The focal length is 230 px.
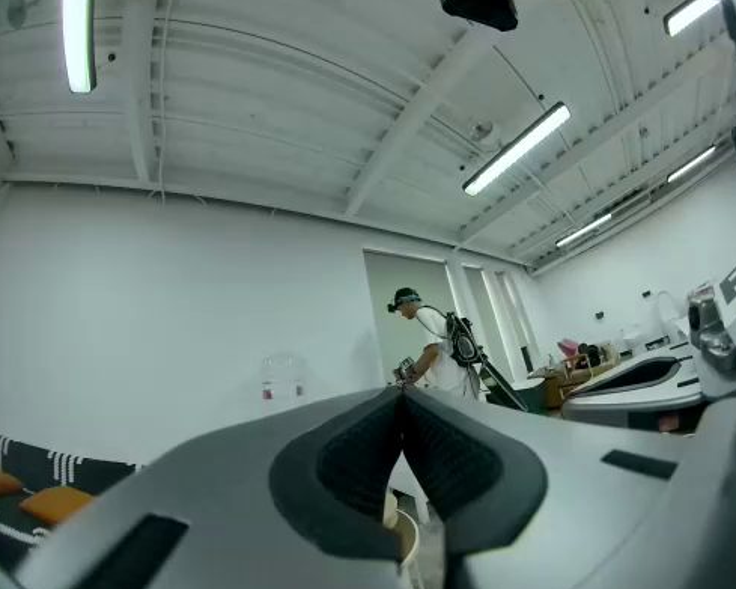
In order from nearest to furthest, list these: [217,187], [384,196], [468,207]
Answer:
1. [217,187]
2. [384,196]
3. [468,207]

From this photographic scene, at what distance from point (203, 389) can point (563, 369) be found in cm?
392.8

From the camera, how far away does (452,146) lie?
177.0cm

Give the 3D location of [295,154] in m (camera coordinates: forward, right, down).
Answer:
(1.730, -0.655, -1.196)

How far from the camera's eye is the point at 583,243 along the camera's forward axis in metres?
3.350

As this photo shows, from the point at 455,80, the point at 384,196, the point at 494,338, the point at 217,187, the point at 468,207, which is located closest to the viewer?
the point at 455,80

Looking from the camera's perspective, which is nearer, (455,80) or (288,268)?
(455,80)

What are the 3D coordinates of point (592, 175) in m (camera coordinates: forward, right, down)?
(2.007, 3.113, -1.621)

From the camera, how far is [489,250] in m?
3.564

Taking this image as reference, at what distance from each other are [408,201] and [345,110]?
130.0cm

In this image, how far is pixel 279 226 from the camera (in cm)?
213.6

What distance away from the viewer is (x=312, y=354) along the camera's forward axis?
6.098 ft

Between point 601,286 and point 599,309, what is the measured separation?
0.465 metres

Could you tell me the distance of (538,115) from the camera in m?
1.358

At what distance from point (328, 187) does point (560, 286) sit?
500.8 centimetres

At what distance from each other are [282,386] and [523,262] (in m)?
5.003

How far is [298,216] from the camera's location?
228.2 centimetres

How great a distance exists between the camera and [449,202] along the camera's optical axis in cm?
255.2

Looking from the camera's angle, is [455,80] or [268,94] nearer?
[455,80]

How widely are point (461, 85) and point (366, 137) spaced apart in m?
0.878

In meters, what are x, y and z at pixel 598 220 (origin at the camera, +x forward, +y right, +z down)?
(2.510, 3.781, -1.150)

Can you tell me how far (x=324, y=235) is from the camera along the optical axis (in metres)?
2.349
